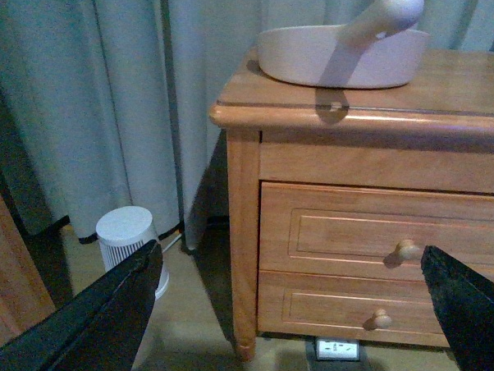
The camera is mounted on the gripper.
In this shot, the vertical image direction of the nightstand at (246,230) with respect to the dustpan at (345,55) is down.
For the nightstand at (246,230) to line up with the gripper, a person would need to move it in this view to the right.
direction to move the nightstand at (246,230) to reach the dustpan at (345,55), left or right: right
